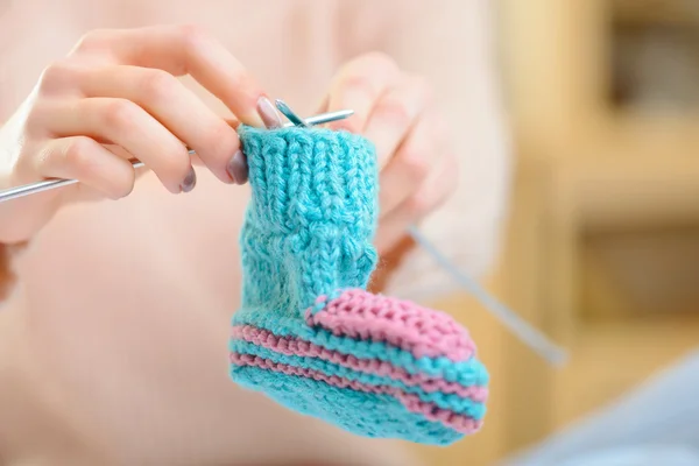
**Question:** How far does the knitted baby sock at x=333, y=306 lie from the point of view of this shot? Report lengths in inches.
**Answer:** 15in

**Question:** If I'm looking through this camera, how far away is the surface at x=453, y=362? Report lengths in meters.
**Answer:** 0.35m

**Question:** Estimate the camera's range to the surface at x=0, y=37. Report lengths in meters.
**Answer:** 0.44m

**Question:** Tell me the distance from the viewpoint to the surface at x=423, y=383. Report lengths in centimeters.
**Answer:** 36cm

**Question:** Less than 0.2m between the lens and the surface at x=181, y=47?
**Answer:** Nope

